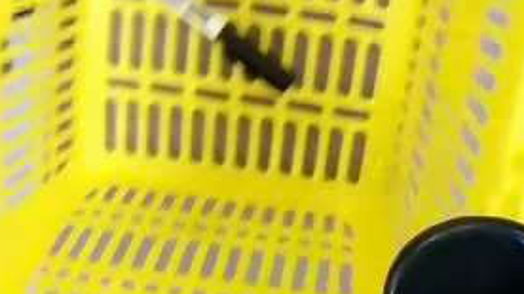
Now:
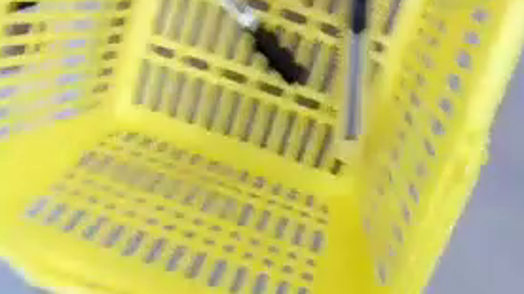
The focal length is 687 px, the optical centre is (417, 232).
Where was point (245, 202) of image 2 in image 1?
[253, 248]
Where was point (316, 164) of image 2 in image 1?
[328, 175]
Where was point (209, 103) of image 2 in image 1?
[192, 132]
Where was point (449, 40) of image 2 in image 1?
[468, 14]
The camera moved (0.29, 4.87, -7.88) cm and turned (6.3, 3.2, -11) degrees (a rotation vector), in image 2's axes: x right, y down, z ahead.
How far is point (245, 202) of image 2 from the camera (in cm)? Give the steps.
Match in image 1: (253, 248)
Lens distortion: small
Without the rotation = (253, 248) rotated by (-6.3, -3.2, 11) degrees = (204, 288)
Parallax in y = 288 - 202 = 86 px
Pixels from centre = 288 - 232 = 56 px
Depth = (focal length × move down - pixels from centre × move ahead) / parallax = (687 × 4.87 - 56 × (-7.88)) / 86 = (3345.69 - (-441.28)) / 86 = 3786.97 / 86 = 44.0 cm
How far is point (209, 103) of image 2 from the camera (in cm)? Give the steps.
Match in image 1: (192, 132)
Lens distortion: too large to triangulate
Estimated depth ≈ 47.2 cm
